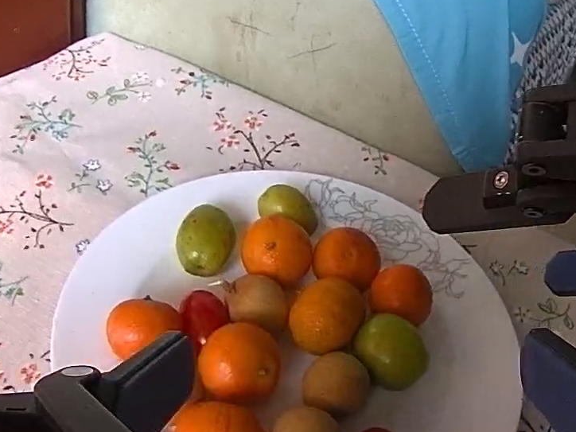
- If the robot picked up the plate at x=453, y=423 and carried it over to the gripped orange at x=277, y=251, would it move up or down in the image? Return JSON.
- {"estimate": "up"}
- Horizontally in the photo, is the path from the plate at x=453, y=423 to the gripped orange at x=277, y=251 to the right or to the left? Return JSON.
- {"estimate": "left"}
- Does the gripped orange at x=277, y=251 have a width smaller than 2 cm? Return JSON.
- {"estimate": false}
